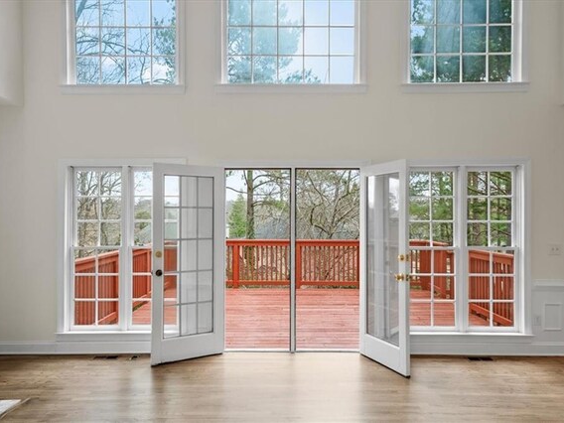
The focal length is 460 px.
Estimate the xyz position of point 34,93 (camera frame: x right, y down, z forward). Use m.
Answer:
(-2.62, -1.24, 4.96)

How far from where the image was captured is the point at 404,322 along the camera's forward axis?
4.22 metres

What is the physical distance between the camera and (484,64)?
16.2 feet

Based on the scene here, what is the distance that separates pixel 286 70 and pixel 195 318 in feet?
9.24

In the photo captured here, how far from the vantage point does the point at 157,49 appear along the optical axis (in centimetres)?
506

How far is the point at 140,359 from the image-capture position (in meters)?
4.71

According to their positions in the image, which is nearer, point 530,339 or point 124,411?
point 124,411

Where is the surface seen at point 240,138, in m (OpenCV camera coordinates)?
(-0.44, -0.78, 4.95)

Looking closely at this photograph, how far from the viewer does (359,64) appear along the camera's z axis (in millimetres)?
4923

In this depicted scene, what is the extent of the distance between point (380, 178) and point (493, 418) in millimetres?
2360

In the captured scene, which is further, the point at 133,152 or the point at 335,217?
the point at 335,217

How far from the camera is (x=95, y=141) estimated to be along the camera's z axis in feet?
16.3

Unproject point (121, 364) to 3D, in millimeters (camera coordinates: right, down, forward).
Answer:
(-1566, 1499, 4566)

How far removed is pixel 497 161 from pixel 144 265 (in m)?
3.96

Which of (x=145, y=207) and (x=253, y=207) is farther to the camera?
(x=253, y=207)

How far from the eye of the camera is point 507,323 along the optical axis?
4912 millimetres

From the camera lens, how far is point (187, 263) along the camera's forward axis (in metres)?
4.84

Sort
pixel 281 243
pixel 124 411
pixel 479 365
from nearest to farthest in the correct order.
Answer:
pixel 124 411 < pixel 479 365 < pixel 281 243

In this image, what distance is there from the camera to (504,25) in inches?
194

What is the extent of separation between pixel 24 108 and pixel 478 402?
203 inches

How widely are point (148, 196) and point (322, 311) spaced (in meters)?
3.31

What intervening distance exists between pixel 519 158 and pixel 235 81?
10.2ft

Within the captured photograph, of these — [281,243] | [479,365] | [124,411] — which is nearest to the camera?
[124,411]
